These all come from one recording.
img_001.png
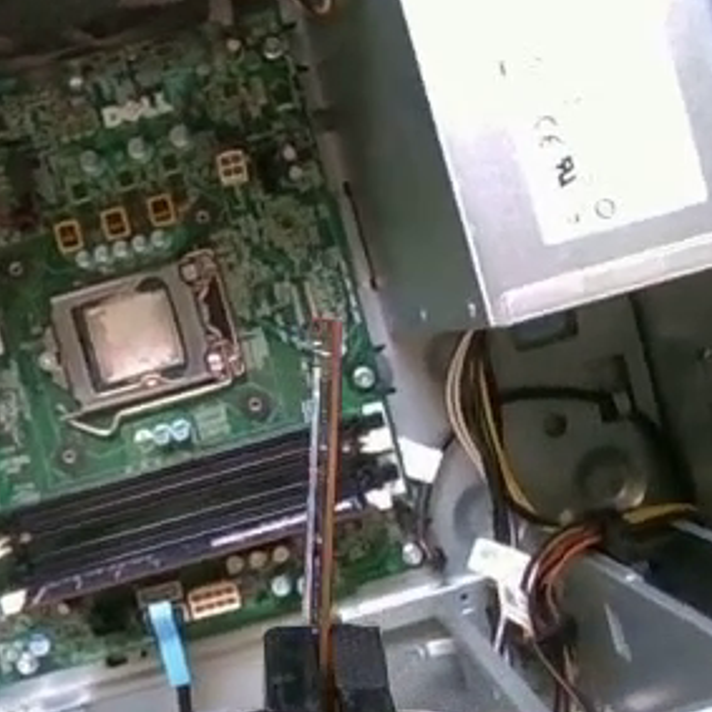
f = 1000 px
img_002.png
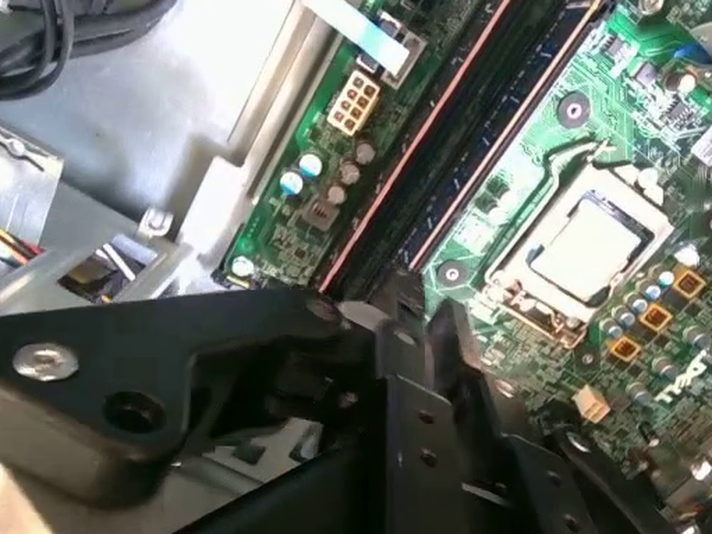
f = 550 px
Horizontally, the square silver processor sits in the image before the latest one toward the left.
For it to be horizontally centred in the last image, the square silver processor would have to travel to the left.
